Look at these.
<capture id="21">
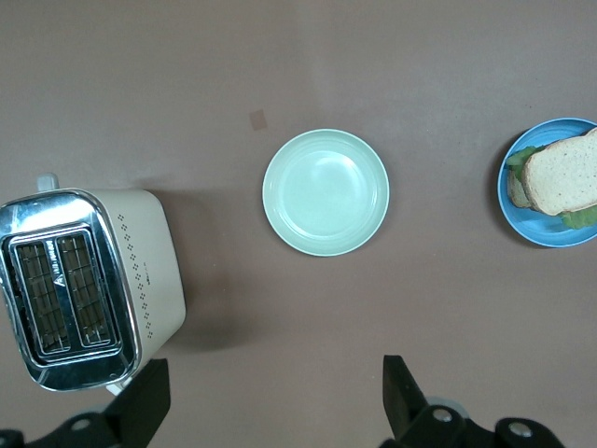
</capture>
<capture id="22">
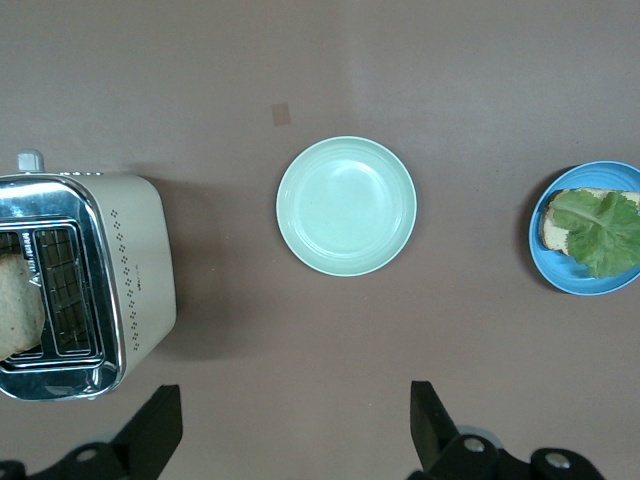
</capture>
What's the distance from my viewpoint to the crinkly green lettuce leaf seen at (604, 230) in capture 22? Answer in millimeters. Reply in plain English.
The distance between the lens and the crinkly green lettuce leaf seen at (604, 230) in capture 22 is 541 mm.
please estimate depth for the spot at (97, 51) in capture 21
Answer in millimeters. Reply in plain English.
As far as I can tell, the spot at (97, 51) in capture 21 is 582 mm from the camera.
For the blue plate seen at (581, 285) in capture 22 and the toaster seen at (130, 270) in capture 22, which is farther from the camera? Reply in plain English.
Of the blue plate seen at (581, 285) in capture 22 and the toaster seen at (130, 270) in capture 22, the camera is farther from the blue plate.
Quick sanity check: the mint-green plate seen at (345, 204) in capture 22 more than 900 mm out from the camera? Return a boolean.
false
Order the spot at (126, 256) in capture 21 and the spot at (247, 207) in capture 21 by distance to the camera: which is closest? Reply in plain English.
Of the two, the spot at (126, 256) in capture 21 and the spot at (247, 207) in capture 21, the one nearest the camera is the spot at (126, 256) in capture 21.
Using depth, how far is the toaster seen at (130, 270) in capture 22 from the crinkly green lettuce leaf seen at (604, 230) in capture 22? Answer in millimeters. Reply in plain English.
A straight line from the toaster seen at (130, 270) in capture 22 to the crinkly green lettuce leaf seen at (604, 230) in capture 22 would be 629 mm long.
